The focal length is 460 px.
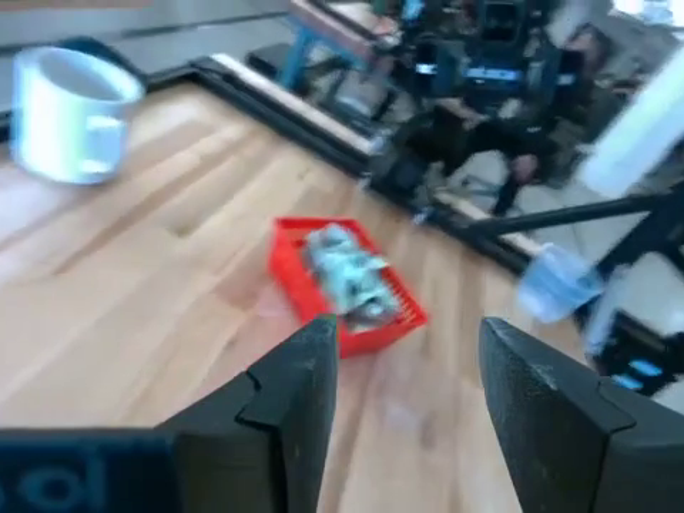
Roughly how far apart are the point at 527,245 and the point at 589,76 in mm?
340

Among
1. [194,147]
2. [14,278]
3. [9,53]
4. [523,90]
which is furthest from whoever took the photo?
[9,53]

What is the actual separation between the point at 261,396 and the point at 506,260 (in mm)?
725

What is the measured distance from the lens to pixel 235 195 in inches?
21.09

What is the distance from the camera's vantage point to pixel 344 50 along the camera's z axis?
161.1 centimetres

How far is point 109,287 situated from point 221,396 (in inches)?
13.69

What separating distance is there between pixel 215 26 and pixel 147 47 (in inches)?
32.00

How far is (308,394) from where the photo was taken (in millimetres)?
76

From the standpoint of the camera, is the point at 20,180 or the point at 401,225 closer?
the point at 20,180

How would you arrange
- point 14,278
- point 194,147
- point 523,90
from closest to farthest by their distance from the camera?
point 14,278
point 523,90
point 194,147

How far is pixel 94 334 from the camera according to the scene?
340 millimetres

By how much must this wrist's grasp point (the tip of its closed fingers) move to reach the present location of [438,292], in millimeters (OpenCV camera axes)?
(106, 26, 475)

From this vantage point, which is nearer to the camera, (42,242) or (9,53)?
(42,242)

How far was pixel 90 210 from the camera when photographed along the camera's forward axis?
0.423 metres

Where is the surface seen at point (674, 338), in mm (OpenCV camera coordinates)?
(571, 141, 746)

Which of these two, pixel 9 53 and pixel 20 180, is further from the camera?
pixel 9 53

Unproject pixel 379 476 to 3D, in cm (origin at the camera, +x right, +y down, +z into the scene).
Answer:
(3.0, 17.1, 35.4)

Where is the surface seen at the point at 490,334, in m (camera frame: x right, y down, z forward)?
(0.033, 0.017, 0.100)

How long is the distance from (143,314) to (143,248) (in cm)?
7.3

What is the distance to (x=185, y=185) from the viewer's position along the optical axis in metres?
0.508

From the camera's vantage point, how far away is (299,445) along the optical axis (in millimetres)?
73

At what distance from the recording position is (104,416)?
30.2 centimetres

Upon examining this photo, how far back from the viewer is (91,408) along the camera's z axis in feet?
0.990

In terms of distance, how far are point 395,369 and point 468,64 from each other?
1.115 feet

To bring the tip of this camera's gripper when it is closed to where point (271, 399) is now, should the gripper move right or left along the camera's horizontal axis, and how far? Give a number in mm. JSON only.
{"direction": "left", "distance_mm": 28}

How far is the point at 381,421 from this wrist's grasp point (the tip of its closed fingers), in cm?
31.0

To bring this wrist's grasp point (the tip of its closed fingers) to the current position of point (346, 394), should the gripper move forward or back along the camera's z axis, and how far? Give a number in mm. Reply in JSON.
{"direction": "forward", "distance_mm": 290}
